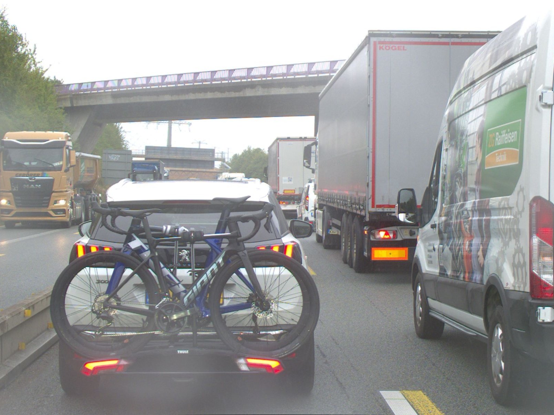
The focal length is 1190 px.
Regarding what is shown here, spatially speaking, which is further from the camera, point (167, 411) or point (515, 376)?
point (515, 376)

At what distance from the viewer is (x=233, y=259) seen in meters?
7.29

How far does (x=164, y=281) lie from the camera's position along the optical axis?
7.28 meters

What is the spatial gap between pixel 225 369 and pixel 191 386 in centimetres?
24

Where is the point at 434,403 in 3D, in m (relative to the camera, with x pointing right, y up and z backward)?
(1.13, -1.40, -8.51)

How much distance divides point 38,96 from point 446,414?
70.5m

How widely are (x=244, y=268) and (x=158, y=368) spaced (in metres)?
0.79

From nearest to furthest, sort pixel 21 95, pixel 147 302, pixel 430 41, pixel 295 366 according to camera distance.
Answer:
pixel 295 366 < pixel 147 302 < pixel 430 41 < pixel 21 95

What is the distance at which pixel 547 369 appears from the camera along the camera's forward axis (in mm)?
7011

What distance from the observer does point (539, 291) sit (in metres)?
7.32

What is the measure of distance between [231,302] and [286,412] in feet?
3.12

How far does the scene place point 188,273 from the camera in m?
7.40

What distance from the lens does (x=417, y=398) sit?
28.4 ft

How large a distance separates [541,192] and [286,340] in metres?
1.82

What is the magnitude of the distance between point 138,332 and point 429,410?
2.10 meters

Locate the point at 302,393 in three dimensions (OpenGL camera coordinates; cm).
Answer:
(15, -112, -720)

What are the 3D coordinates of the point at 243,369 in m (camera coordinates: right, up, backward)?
(-0.20, -0.97, -7.17)

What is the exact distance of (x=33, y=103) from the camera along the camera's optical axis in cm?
7462

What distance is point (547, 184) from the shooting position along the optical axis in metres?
7.19

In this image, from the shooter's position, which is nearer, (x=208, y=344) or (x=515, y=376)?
(x=208, y=344)

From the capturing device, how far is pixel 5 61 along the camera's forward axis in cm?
6809

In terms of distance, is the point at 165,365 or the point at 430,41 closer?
the point at 165,365

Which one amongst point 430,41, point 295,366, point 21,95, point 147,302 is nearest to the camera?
point 295,366
